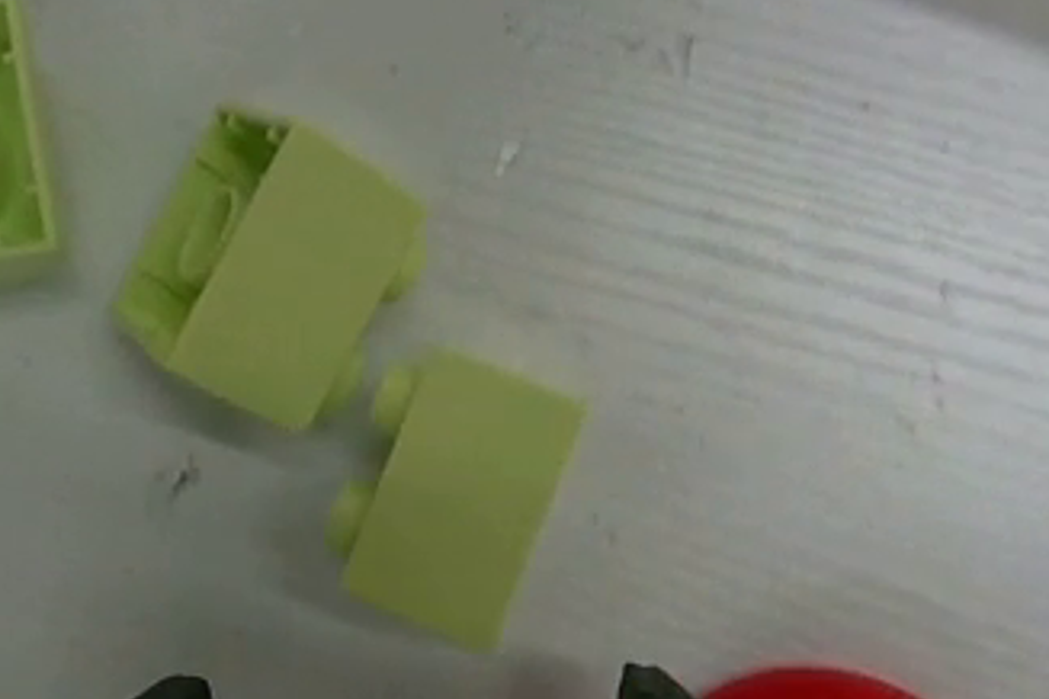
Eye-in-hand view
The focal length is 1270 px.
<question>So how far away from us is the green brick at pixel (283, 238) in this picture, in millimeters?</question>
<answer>141 mm</answer>
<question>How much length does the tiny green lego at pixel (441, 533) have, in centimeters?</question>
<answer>3.0 cm</answer>
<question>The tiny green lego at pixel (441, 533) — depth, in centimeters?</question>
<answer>14.6 cm</answer>
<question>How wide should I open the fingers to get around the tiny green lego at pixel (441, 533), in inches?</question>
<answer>0.7 in</answer>
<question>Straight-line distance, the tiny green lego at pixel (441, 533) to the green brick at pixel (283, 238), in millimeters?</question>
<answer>37 mm</answer>
